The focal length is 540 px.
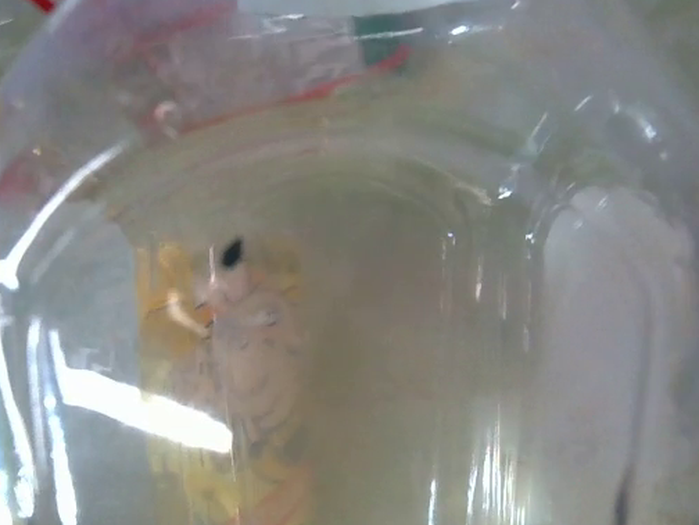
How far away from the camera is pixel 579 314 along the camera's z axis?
0.194 metres

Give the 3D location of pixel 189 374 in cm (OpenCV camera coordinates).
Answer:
(-6.8, 4.7, 22.4)

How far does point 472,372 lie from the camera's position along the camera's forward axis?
0.202 metres

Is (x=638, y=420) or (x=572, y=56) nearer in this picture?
(x=638, y=420)

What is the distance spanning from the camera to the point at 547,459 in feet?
0.614

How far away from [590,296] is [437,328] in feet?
0.182

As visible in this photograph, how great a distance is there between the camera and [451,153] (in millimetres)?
220

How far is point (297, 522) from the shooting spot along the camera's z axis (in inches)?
8.15

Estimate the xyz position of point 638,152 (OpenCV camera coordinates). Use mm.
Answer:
(104, -40, 198)

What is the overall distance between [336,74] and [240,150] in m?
0.053

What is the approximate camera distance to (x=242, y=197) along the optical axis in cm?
24.0

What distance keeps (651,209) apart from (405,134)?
9.5 cm

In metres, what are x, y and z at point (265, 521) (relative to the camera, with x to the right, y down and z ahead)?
(-0.033, 0.103, 0.209)

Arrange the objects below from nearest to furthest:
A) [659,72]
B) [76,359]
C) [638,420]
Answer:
[638,420] → [659,72] → [76,359]

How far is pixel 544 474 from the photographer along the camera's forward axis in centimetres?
18.6

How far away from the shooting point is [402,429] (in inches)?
8.07

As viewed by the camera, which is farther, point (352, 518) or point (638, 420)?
point (352, 518)

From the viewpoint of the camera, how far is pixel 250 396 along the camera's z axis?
0.218 m

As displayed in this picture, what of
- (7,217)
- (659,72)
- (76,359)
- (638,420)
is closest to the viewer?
(638,420)

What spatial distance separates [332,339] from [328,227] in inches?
1.89

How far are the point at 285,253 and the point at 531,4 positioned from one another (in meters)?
0.141

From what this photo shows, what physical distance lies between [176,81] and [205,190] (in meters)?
0.053

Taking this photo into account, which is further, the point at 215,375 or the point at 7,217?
the point at 7,217
